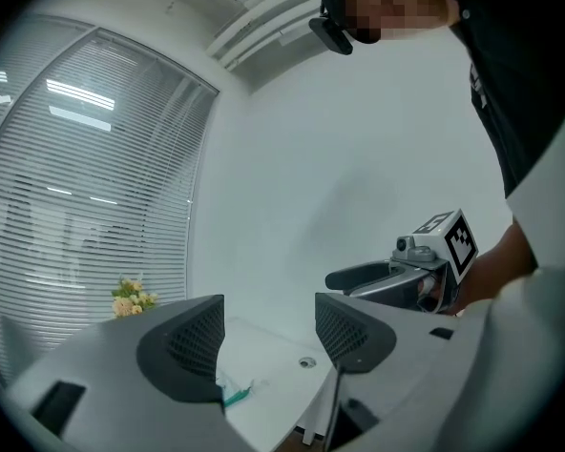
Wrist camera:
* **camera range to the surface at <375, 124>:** 50.5cm
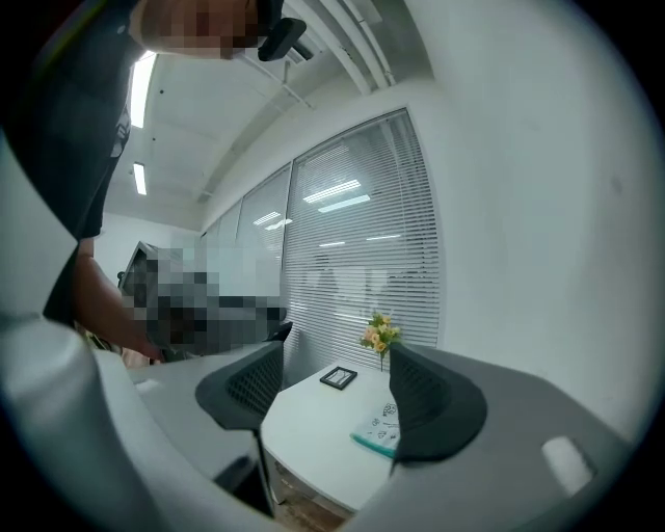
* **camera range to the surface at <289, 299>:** 120.6cm
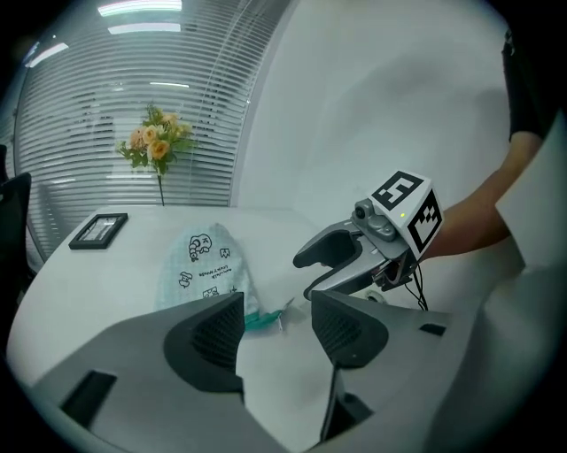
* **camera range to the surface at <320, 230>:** 52.7cm
